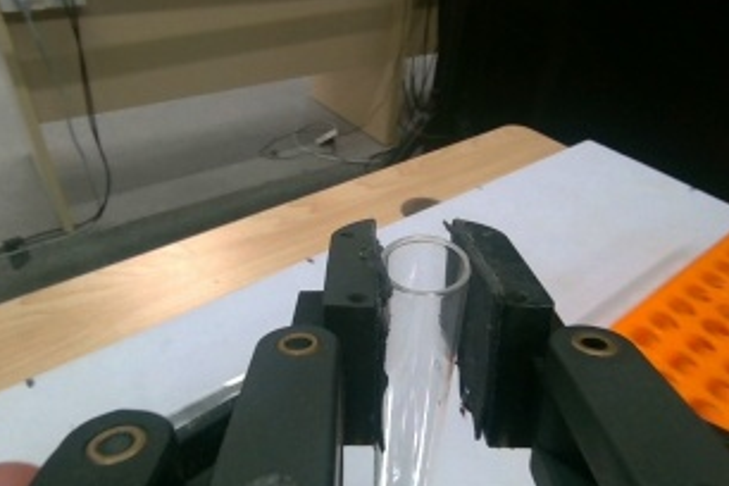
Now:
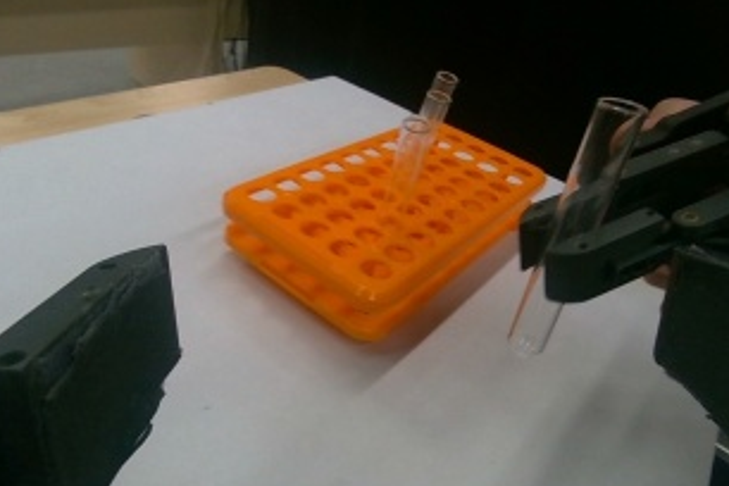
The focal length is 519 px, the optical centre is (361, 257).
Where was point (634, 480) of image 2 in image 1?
out of view
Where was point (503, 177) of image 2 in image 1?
out of view
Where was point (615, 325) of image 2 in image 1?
out of view
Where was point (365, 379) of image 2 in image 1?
out of view
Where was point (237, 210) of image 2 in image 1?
hidden
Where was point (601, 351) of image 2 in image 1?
out of view
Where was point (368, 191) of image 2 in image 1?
out of view
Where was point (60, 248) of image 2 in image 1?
hidden
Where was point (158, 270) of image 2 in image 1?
on the gripper
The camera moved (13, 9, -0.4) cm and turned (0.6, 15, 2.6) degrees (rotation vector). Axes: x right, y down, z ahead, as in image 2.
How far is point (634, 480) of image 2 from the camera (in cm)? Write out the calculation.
In image 1: out of view, so can't triangulate
Estimated depth ≈ 25.8 cm
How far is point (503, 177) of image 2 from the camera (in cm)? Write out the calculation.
In image 1: out of view, so can't triangulate
Estimated depth ≈ 40.4 cm
